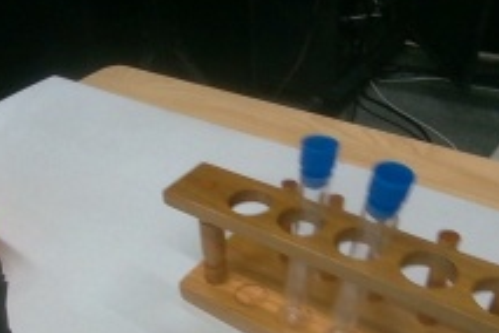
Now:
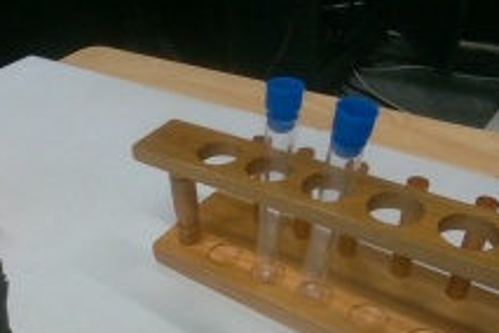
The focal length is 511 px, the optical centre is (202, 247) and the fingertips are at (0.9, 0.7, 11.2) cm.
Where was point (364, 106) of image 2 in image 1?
[401, 172]
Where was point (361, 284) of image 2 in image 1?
[389, 332]
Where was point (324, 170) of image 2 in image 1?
[356, 224]
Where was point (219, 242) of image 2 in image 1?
[245, 282]
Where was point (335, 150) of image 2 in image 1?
[370, 212]
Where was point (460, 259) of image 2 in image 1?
[488, 325]
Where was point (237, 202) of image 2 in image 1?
[263, 240]
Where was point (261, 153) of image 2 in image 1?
[292, 203]
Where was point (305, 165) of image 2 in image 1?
[337, 218]
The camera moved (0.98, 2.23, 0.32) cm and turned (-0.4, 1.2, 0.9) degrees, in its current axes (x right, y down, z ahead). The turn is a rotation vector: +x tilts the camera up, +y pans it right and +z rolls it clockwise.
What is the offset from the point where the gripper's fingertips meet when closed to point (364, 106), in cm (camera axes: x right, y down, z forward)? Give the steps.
In image 1: (401, 172)
Lens distortion: small
Corrected for the turn = (401, 172) rotated by (0.4, -1.2, -0.9) degrees = (388, 166)
Shift in y = 166 - 106 = 60 px
Pixels from centre = 166 - 247 = -81 px
Depth = (focal length * move down - pixels from centre * move ahead) / shift = (511 * 2.23 - (-81) * 0.32) / 60 = (1139.53 - (-25.92)) / 60 = 1165.45 / 60 = 19.4 cm
Right of the camera = (x - centre x) * depth / focal length = (364 - 202) * 19.4 / 511 = 6.2 cm
Down from the camera = (y - centre y) * depth / focal length = (106 - 247) * 19.4 / 511 = -5.4 cm
Offset = (right, down, depth) - fingertips = (6.2, -5.4, 19.4) - (0.9, 0.7, 11.2) = (5.3, -6.1, 8.2) cm
If I closed now, would that point be between the fingertips? no
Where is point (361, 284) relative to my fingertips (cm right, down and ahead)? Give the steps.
In image 1: (389, 332)
Lens distortion: small
Corrected for the turn = (389, 332) rotated by (0.4, -1.2, -0.9) degrees = (378, 325)
Shift in y = 325 - 284 = 41 px
Pixels from centre = 325 - 247 = 78 px
Depth = (focal length * move down - pixels from centre * move ahead) / shift = (511 * 2.23 - 78 * 0.32) / 41 = (1139.53 - 24.96) / 41 = 1114.57 / 41 = 27.2 cm
Right of the camera = (x - centre x) * depth / focal length = (361 - 202) * 27.2 / 511 = 8.5 cm
Down from the camera = (y - centre y) * depth / focal length = (284 - 247) * 27.2 / 511 = 2.0 cm
Offset = (right, down, depth) - fingertips = (8.5, 2.0, 27.2) - (0.9, 0.7, 11.2) = (7.6, 1.3, 16.0) cm
If I closed now, would that point be between the fingertips? no
